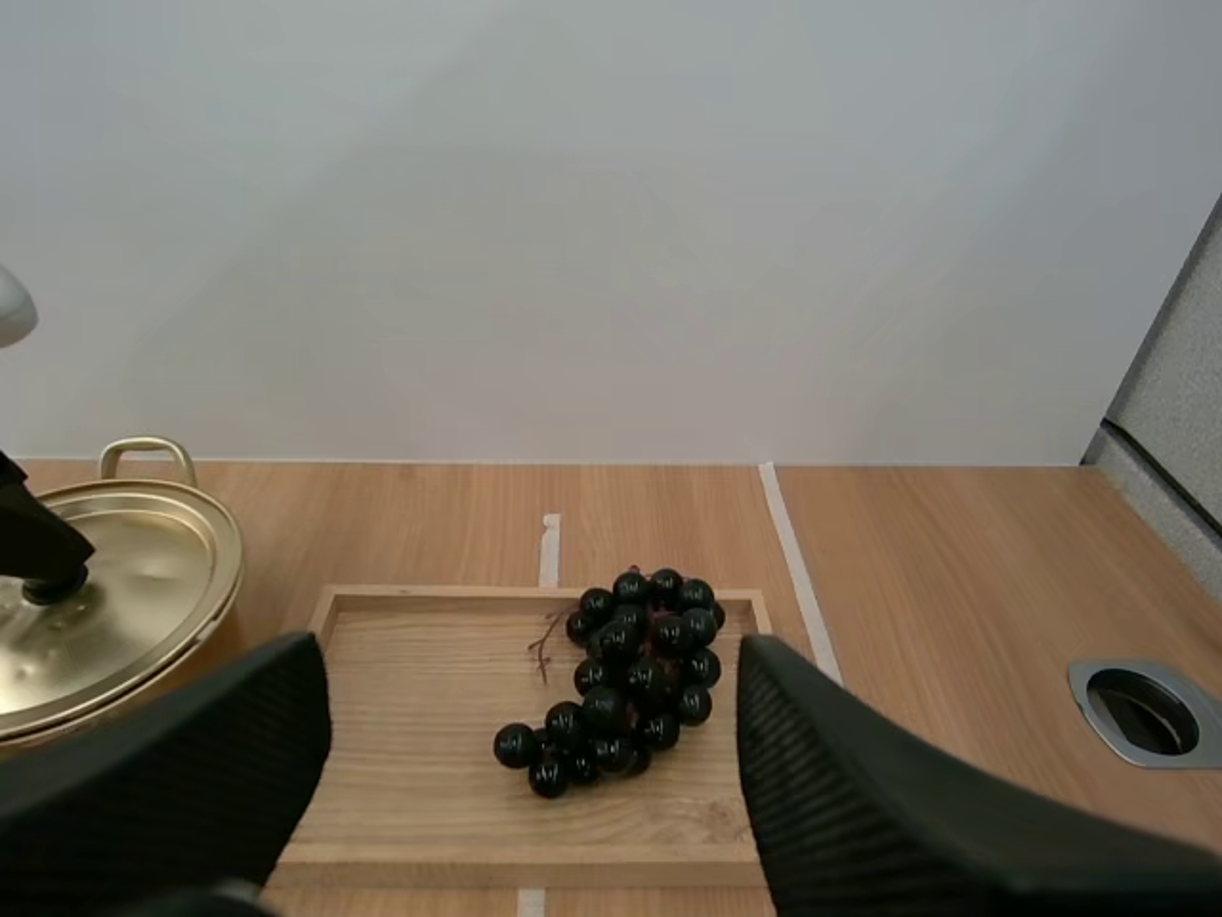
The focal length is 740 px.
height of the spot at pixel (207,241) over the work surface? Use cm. 17.6 centimetres
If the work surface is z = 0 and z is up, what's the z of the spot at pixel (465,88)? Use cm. 26.5 centimetres
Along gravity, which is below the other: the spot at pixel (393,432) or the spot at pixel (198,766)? the spot at pixel (393,432)
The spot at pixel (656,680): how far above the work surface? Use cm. 5.8 centimetres
